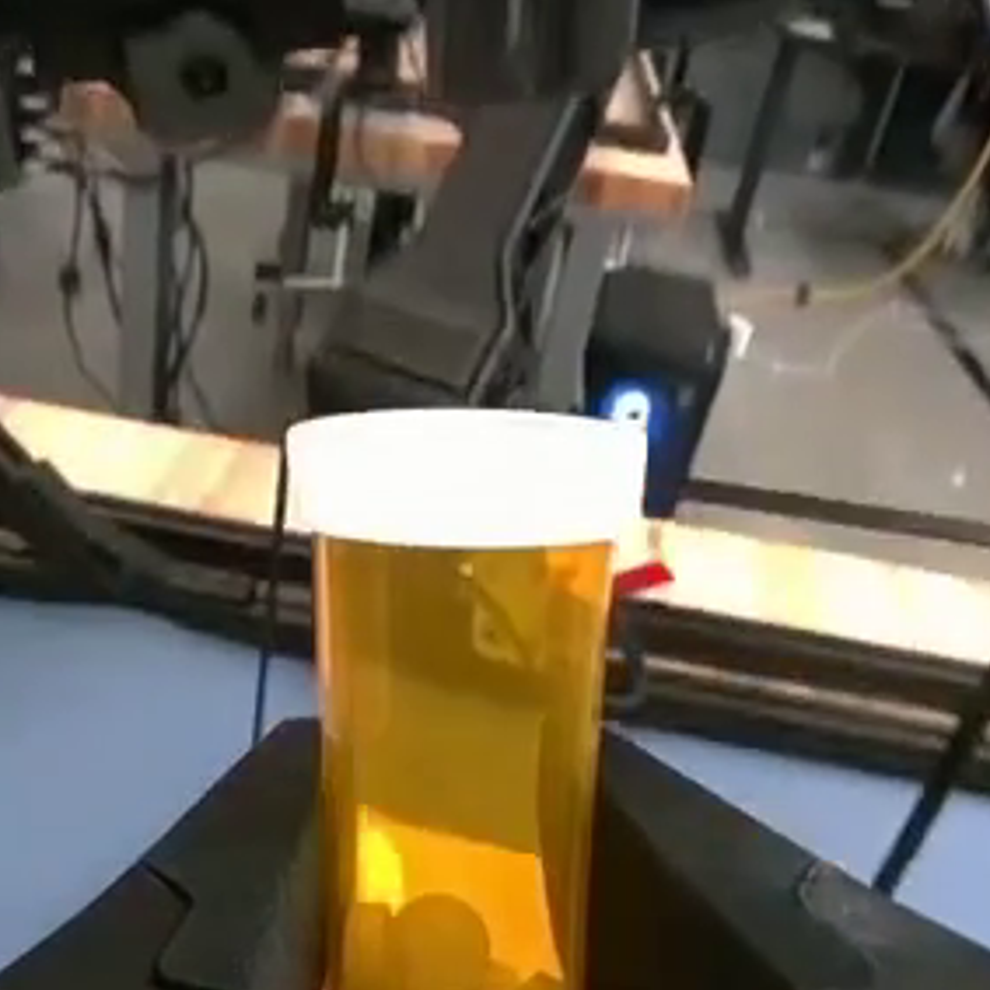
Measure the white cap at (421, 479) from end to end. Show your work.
True span ≈ 2.5 cm
Edge pixels: (292, 479), (641, 479)
Span in the image = 641 - 292 = 349 px
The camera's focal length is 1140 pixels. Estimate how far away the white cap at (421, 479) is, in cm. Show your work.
Depth = focal length · true span / span in the image = 1140 · 2.5 / 349 = 8.2 cm
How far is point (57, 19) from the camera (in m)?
0.157
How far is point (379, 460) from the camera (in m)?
0.075
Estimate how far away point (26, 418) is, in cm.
66.5
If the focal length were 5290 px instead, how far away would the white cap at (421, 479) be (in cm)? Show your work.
Depth = focal length · true span / span in the image = 5290 · 2.5 / 349 = 37.9 cm
